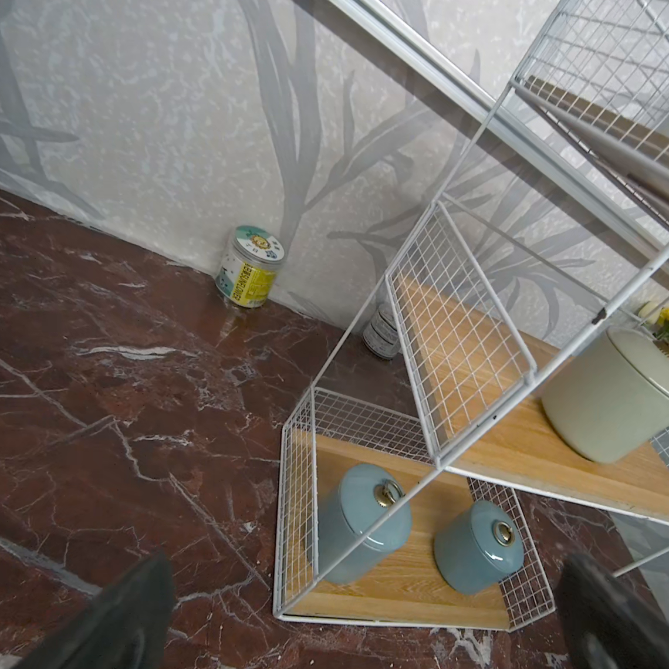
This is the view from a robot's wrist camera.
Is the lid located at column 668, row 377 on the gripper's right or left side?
right
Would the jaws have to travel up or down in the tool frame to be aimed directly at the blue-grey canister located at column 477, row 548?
down
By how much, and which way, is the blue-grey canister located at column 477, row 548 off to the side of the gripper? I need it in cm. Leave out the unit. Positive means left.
-12.3
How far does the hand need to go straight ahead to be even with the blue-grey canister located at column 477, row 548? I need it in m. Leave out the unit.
0.226
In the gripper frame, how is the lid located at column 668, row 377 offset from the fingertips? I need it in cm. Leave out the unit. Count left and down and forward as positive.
-20.9, 4.9, 17.1
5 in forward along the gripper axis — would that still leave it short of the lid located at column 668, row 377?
Yes.
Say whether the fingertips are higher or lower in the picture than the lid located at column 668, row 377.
Lower.
